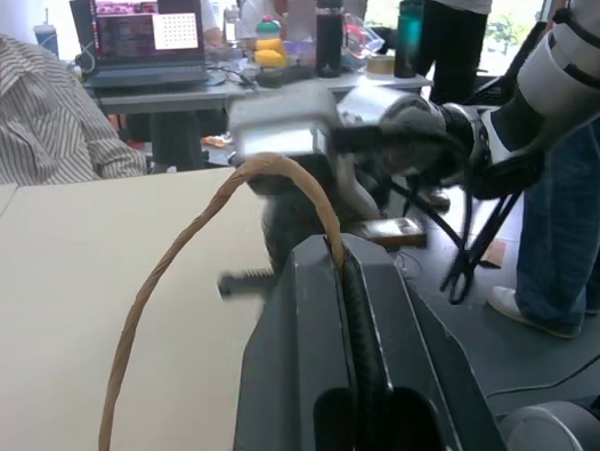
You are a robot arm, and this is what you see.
**Question:** which one is more distant point 526,151 or point 350,239
**Answer:** Point 526,151.

**Question:** Guess how far point 509,160 is from the lens.
**Answer:** Somewhere near 34.6 cm.

**Question:** what is distance between point 99,43 and point 317,265
**Answer:** Around 129.7 cm.

**Question:** Guess how far point 372,61 is from the lens.
**Answer:** Approximately 145.3 cm.

**Question:** How far is point 99,43 from me, looking through this camera?
**Answer:** Estimated at 115.1 cm.

**Question:** How do point 53,135 and point 317,265 compare, which is closer to the camera?
**Answer:** Pretty sure it's point 317,265.

